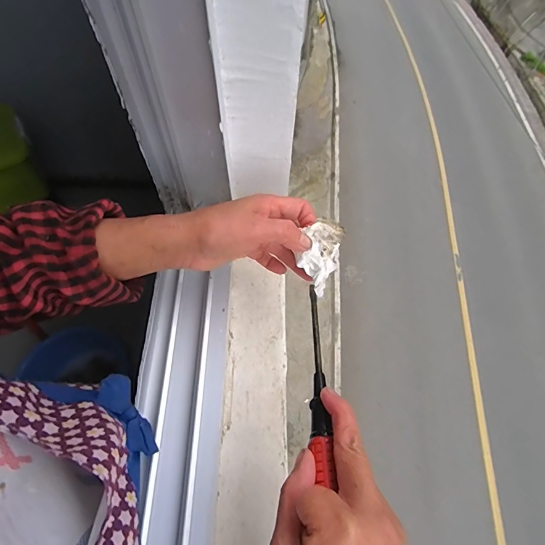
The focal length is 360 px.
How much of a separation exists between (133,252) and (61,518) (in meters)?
0.183

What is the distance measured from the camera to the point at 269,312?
40.5 centimetres

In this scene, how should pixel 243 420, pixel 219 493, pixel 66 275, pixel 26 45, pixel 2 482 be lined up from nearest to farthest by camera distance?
pixel 2 482, pixel 66 275, pixel 219 493, pixel 243 420, pixel 26 45

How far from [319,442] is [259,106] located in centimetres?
27.4

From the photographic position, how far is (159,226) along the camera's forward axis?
292 mm

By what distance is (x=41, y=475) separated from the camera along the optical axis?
0.213m

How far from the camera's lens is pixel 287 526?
206 mm

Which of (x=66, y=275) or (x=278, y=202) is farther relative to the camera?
(x=278, y=202)

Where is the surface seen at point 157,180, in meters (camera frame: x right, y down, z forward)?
(-0.117, -0.094, 0.367)

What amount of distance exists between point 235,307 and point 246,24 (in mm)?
257

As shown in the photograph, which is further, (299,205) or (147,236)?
(299,205)

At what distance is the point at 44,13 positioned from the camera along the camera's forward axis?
1.140m

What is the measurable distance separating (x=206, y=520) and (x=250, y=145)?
0.333 metres

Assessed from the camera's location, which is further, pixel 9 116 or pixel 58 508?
pixel 9 116

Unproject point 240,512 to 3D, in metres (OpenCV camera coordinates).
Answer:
(-0.028, 0.208, 0.314)

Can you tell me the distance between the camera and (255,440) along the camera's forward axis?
1.121ft

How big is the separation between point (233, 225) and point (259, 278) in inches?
5.21

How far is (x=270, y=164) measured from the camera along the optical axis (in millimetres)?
376

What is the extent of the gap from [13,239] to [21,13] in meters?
1.281

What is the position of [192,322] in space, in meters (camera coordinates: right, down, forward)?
(-0.084, 0.053, 0.379)

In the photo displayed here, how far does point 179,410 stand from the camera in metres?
0.341

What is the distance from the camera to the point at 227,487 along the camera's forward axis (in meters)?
0.317

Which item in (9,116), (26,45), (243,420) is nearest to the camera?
(243,420)
